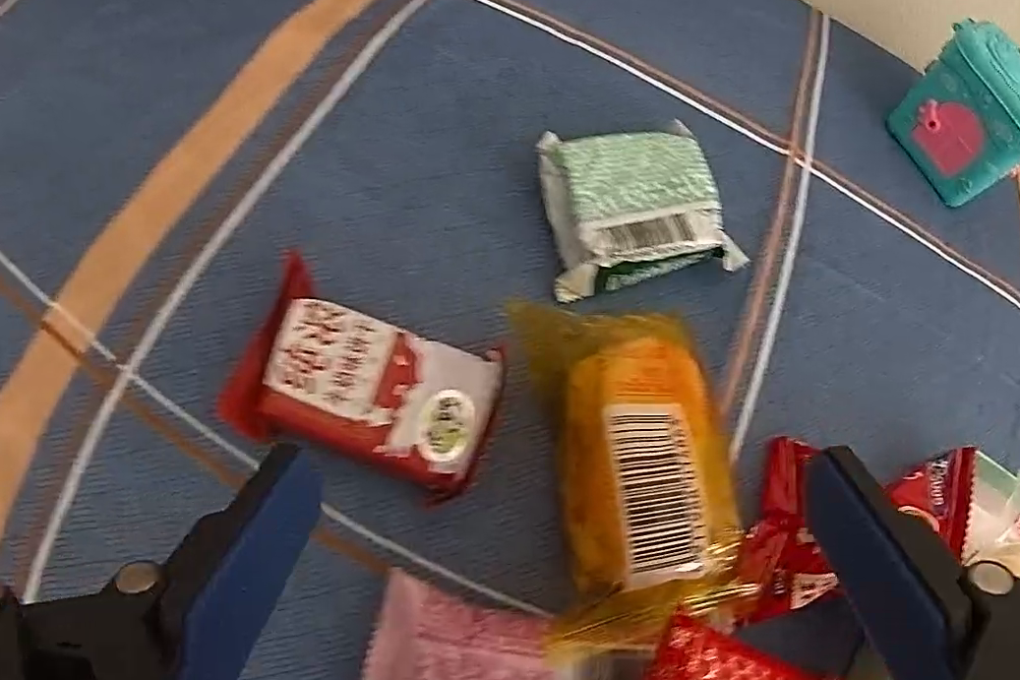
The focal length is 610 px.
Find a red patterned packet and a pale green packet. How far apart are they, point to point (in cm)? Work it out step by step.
Red patterned packet: at (333, 376), depth ≈ 16.2 cm
Pale green packet: at (634, 207), depth ≈ 21.1 cm
Gap in the image plane ≈ 10.5 cm
Depth gap = 21.1 − 16.2 = 4.9 cm
Distance = √(gap in the image plane² + depth gap²) = √(10.5² + 4.9²) = 11.6 cm
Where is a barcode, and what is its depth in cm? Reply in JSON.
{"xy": [650, 447], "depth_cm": 15.4}
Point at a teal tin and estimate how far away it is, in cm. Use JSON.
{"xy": [984, 113], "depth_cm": 25.6}
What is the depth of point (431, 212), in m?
0.22
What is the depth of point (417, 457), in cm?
15.9
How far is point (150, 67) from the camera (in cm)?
21.1
